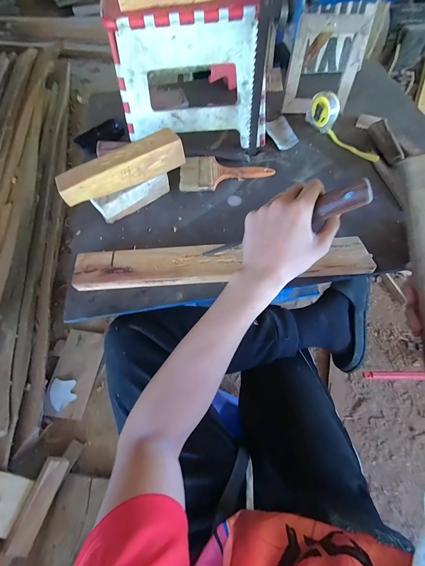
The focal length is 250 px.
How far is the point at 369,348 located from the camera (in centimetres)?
106.6

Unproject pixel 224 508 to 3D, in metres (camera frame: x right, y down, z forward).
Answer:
(0.018, 0.332, 0.364)

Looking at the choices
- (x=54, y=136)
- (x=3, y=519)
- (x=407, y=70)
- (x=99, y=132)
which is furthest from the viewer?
(x=54, y=136)

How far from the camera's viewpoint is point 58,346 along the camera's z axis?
3.530ft

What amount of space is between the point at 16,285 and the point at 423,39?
2.023 metres

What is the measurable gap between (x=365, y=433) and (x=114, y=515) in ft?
3.433

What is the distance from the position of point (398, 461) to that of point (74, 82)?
294.8cm

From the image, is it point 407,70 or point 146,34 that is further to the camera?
point 407,70

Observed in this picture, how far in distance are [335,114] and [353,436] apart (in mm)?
1052

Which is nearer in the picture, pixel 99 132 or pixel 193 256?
pixel 193 256

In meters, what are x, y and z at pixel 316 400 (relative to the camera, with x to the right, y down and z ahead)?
(0.203, 0.231, 0.485)

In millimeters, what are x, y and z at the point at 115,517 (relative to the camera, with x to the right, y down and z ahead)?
(-81, 196, 207)

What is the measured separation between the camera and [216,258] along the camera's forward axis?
401 millimetres

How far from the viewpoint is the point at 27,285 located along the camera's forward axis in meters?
1.068

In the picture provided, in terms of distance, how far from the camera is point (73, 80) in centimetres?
188.9

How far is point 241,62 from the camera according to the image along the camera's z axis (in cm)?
43.0

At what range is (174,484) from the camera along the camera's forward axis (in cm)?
25.3

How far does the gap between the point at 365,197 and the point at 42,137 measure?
1759 mm

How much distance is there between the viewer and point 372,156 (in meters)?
0.509

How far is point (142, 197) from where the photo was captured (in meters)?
0.455

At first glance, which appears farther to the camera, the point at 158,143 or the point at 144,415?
the point at 158,143

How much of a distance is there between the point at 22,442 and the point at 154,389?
92.3 centimetres

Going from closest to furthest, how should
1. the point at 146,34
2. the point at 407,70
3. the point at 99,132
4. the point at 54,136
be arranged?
the point at 146,34, the point at 99,132, the point at 407,70, the point at 54,136
